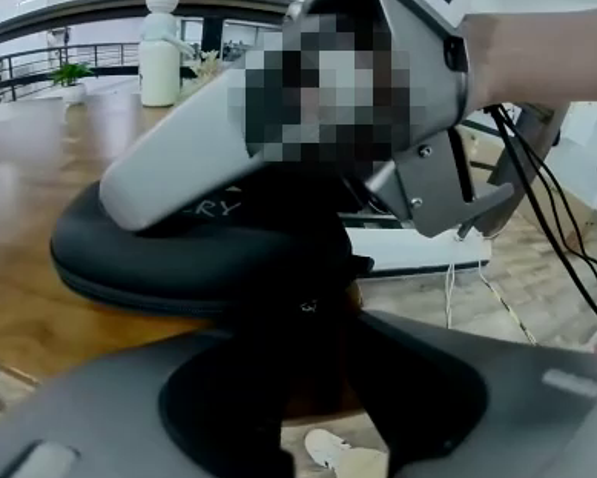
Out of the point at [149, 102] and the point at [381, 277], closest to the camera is the point at [149, 102].
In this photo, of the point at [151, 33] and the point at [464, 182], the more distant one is the point at [151, 33].
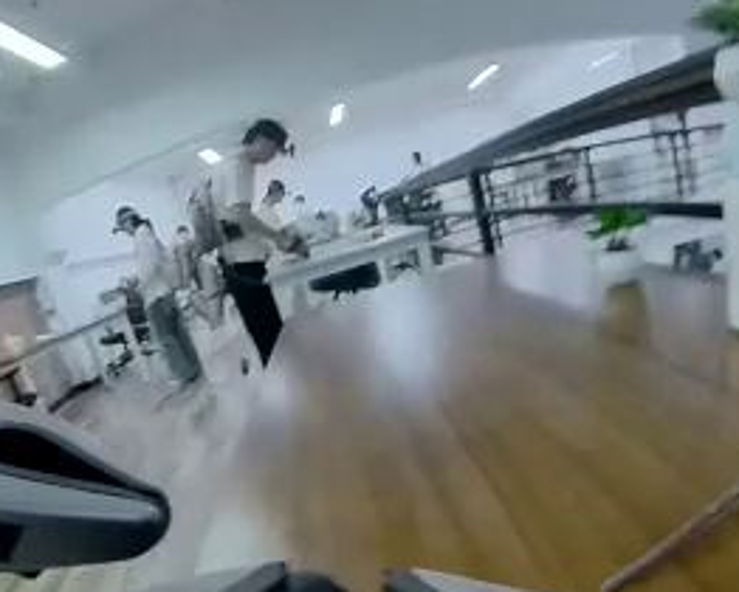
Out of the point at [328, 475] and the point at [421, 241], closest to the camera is the point at [328, 475].
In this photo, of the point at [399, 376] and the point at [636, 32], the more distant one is the point at [636, 32].
